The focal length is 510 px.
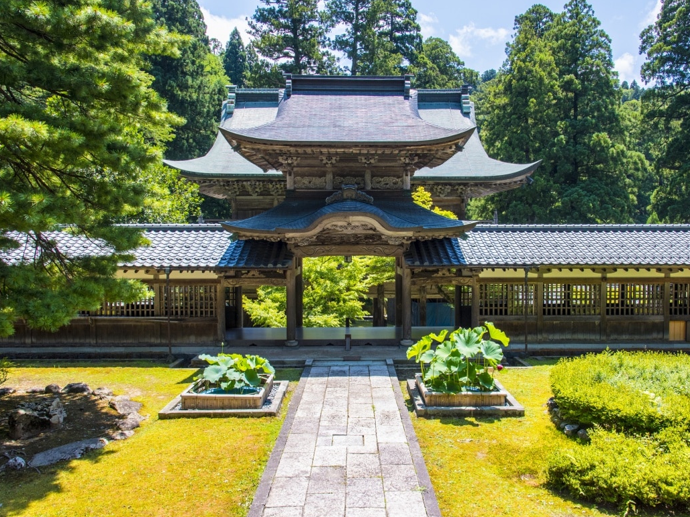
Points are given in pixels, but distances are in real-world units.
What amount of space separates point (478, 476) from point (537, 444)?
1492mm

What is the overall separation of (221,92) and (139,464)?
36.5 metres

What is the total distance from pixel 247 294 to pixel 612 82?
26182 millimetres

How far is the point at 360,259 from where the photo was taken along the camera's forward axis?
17602 millimetres

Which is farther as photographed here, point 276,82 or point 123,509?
point 276,82

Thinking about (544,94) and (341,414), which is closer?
(341,414)

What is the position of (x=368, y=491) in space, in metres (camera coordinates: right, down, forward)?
(0.29, 2.87, 6.23)

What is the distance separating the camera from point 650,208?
105ft

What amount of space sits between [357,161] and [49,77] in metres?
8.35

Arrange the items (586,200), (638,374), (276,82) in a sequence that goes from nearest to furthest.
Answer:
(638,374) → (586,200) → (276,82)

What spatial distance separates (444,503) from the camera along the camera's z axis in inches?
238

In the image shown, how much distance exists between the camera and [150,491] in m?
6.48

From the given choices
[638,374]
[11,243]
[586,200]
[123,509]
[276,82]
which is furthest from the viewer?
[276,82]

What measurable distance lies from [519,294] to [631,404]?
7.22 meters

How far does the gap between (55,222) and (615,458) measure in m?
7.69

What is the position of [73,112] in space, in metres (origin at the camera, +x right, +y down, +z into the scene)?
(-4.13, -2.22, 7.79)

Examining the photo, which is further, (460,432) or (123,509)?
(460,432)

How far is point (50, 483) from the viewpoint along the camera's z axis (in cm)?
677

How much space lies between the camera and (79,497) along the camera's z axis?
638cm

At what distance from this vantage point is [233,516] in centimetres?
584

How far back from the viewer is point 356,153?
1372 centimetres

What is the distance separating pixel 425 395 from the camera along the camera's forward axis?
30.3 feet

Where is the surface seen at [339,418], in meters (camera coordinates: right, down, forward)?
(-0.09, 2.76, 8.77)
